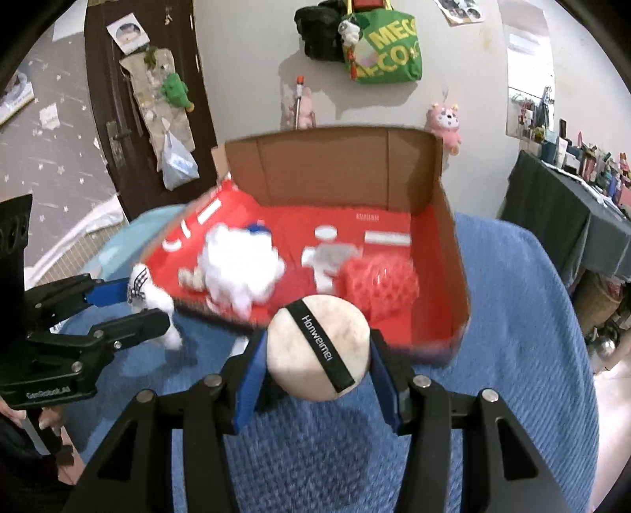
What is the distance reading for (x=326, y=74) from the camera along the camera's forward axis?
2.981 feet

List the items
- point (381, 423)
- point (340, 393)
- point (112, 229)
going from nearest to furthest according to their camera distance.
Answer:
1. point (340, 393)
2. point (381, 423)
3. point (112, 229)

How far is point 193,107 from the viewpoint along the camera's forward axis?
104.8 cm

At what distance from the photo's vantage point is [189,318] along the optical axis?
0.829 feet

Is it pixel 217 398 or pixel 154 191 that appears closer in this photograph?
pixel 217 398

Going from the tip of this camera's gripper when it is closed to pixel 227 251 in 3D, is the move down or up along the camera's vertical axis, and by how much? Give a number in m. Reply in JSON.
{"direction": "up", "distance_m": 0.057}

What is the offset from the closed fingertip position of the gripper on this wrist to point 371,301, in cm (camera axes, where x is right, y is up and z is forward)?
(4.6, 1.3, 7.0)

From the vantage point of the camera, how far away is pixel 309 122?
3.495 feet

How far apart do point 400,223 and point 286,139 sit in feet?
0.723

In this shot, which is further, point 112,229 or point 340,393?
point 112,229

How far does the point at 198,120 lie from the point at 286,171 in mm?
1335

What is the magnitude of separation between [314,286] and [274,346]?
127mm

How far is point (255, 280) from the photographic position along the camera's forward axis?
8.80 inches

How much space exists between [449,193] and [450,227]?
1.154 metres

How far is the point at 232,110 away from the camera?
1204 mm

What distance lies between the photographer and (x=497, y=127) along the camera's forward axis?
759mm

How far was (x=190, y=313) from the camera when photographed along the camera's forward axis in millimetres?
243

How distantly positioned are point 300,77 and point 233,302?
3.910 feet

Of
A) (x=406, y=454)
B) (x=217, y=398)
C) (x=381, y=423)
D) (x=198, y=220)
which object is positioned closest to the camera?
(x=217, y=398)

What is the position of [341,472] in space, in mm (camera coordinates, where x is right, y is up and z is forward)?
(18, -140, 127)

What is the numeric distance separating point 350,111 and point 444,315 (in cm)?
119.8

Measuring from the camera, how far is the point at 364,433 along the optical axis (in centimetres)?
14.8

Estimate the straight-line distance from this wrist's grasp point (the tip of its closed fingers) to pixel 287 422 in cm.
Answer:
8.9

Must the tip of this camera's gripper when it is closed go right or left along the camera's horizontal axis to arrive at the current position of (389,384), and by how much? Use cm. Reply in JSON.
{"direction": "right", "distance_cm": 2.4}

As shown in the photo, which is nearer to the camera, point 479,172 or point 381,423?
point 381,423

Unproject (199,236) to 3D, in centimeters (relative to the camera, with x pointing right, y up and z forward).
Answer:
(-18.1, 5.8, 34.1)

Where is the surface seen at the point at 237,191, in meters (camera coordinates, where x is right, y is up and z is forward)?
(-0.147, 0.153, 0.415)
